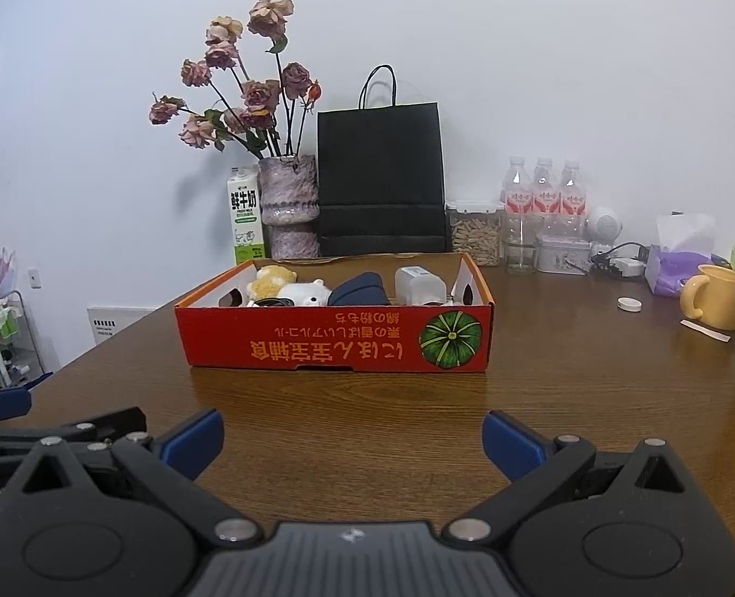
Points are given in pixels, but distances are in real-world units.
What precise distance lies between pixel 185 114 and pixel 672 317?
1.184 m

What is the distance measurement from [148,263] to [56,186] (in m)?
0.567

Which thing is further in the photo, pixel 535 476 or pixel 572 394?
pixel 572 394

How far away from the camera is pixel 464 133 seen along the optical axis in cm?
80.8

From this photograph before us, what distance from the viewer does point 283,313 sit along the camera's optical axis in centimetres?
38.2

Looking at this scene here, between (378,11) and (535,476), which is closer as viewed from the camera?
(535,476)

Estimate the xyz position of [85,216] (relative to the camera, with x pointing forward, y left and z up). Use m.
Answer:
(1.109, 0.970, 0.299)

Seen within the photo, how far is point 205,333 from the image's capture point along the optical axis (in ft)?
1.324

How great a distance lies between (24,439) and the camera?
8.6 centimetres

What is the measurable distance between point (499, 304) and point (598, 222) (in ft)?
1.250

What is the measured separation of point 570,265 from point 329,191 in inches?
20.08

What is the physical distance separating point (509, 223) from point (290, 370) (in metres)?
0.549

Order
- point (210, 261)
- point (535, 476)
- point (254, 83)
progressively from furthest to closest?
point (210, 261) → point (254, 83) → point (535, 476)

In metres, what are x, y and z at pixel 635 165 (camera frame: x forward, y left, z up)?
(0.728, -0.614, 0.311)

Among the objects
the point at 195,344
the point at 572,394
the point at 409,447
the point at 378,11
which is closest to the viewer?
the point at 409,447

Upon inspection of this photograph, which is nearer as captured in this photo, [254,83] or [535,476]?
[535,476]

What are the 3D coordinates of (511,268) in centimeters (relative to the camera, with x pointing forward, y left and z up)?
(74.2, -27.9, 6.0)

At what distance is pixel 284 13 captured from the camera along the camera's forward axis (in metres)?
0.549

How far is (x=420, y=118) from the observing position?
71.4cm

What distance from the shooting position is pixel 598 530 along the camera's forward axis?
4.8 cm

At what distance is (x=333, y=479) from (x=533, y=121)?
0.819 metres

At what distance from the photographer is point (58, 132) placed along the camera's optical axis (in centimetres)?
103.0

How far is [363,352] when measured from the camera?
387 mm
